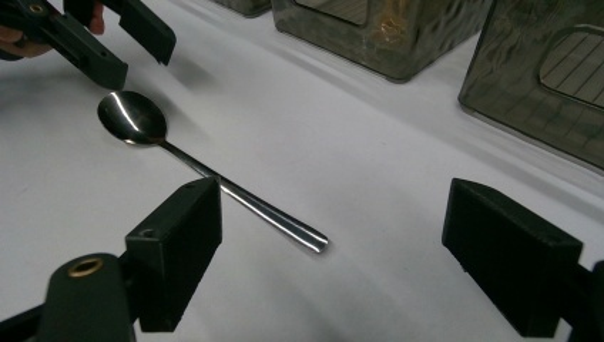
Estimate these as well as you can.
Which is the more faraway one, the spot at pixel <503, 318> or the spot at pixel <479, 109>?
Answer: The spot at pixel <479, 109>
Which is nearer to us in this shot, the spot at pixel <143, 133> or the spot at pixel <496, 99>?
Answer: The spot at pixel <496, 99>
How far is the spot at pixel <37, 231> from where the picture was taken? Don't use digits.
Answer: One hundred sixty-nine millimetres
